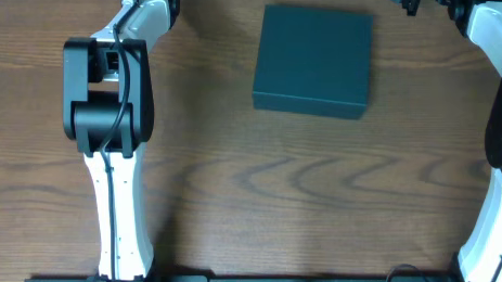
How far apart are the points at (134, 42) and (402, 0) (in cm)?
42.7
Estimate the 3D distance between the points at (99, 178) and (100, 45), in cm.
16.4
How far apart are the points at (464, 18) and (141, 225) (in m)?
0.547
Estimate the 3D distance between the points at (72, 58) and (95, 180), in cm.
15.5
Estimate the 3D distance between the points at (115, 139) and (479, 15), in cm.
50.6
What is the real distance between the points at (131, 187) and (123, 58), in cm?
16.9
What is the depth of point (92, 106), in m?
0.583
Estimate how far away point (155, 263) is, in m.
0.721
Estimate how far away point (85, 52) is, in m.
0.574
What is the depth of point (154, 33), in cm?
70.9
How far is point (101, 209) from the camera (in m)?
0.630
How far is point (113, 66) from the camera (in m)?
0.610
